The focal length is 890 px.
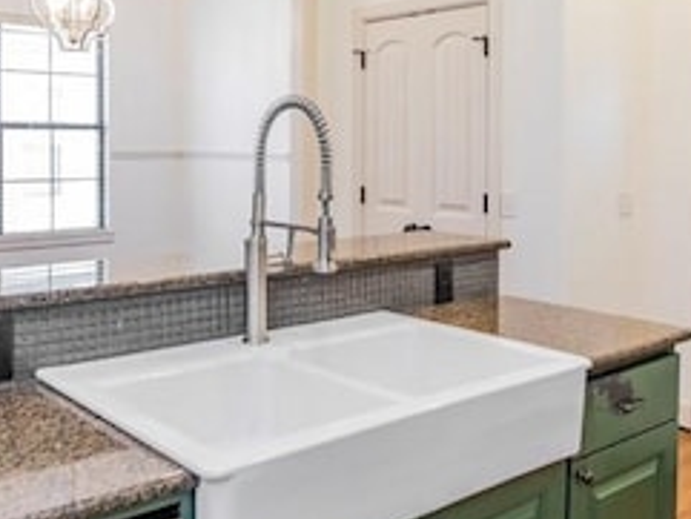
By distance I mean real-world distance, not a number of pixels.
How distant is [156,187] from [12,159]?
3.53 ft

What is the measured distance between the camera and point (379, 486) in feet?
5.08

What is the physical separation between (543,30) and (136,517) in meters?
3.01

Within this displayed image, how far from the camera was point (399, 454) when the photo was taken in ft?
5.12

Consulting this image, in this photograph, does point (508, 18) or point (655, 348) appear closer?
point (655, 348)

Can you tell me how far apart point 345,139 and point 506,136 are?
47.3 inches

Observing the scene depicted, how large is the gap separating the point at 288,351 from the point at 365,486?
1.88 ft

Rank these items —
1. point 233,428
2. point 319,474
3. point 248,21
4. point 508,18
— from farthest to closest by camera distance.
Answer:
1. point 248,21
2. point 508,18
3. point 233,428
4. point 319,474

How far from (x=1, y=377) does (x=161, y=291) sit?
364mm

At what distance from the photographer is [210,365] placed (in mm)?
1942

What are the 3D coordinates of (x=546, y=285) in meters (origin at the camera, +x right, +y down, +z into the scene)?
(0.89, 0.10, 3.89)

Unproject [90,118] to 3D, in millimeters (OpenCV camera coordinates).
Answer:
(-1914, -1081, 6722)

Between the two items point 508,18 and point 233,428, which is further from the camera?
point 508,18

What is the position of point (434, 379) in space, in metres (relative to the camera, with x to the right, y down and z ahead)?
(0.21, 0.27, 2.11)

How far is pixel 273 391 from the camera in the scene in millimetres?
1995

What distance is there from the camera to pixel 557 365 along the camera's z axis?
1900mm

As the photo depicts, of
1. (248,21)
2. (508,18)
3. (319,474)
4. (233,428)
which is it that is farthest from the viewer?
(248,21)

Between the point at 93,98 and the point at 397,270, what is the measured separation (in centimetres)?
483

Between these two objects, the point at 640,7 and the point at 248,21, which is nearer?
the point at 640,7

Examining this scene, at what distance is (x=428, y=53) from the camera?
437 cm

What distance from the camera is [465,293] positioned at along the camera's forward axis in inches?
108

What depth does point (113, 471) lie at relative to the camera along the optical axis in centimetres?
140

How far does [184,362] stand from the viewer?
1926mm
